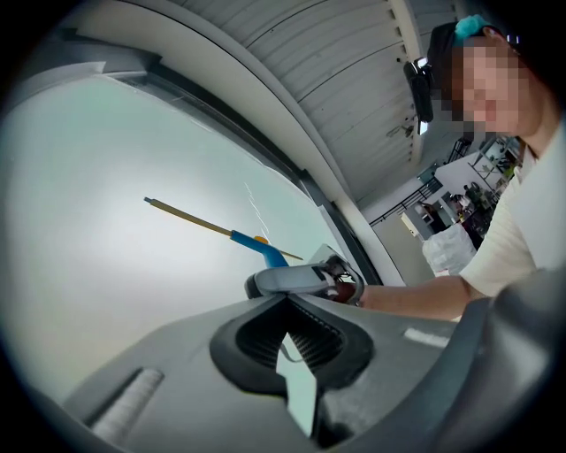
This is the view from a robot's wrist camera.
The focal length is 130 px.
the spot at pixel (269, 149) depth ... 1122 mm
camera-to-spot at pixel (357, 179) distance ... 2205 mm
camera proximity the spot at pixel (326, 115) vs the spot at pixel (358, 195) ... the spot at pixel (326, 115)
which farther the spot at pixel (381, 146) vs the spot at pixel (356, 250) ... the spot at pixel (381, 146)
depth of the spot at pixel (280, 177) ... 757 mm
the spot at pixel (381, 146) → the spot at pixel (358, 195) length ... 1158 mm
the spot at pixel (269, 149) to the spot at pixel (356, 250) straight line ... 1146 mm
